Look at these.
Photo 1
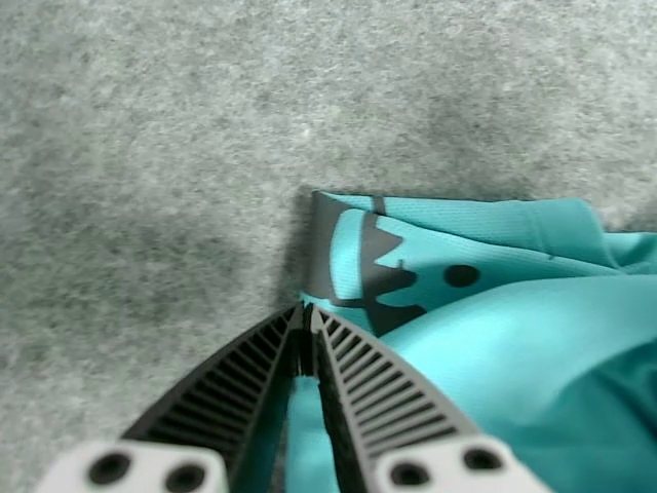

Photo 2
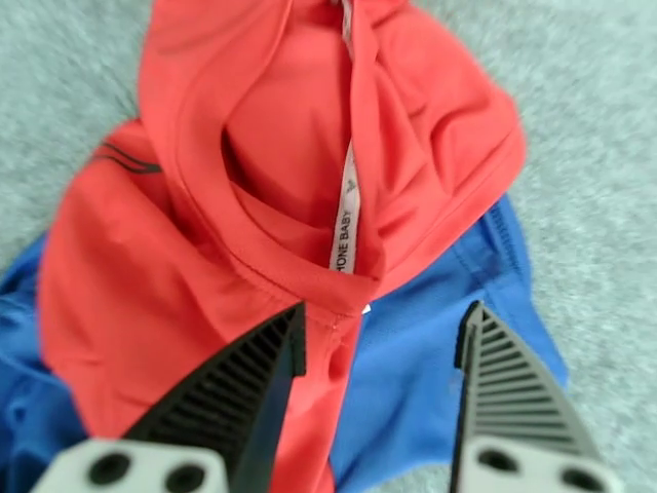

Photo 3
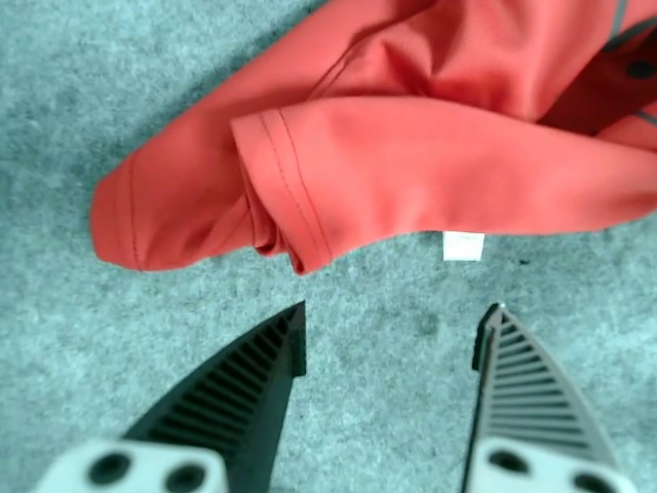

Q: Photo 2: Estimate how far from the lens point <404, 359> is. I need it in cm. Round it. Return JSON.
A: {"estimate_cm": 20}
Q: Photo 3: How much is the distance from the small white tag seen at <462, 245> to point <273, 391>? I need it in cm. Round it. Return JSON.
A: {"estimate_cm": 11}
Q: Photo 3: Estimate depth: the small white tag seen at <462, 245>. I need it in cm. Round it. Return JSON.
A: {"estimate_cm": 19}
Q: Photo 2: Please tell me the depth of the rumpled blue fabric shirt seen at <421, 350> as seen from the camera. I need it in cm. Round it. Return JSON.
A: {"estimate_cm": 20}
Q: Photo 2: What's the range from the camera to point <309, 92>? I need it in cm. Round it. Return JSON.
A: {"estimate_cm": 18}
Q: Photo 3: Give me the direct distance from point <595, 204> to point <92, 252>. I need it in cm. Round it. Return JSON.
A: {"estimate_cm": 20}
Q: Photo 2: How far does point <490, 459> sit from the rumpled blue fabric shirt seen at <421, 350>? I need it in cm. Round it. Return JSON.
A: {"estimate_cm": 12}
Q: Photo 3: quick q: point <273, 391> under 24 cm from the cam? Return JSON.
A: {"estimate": true}
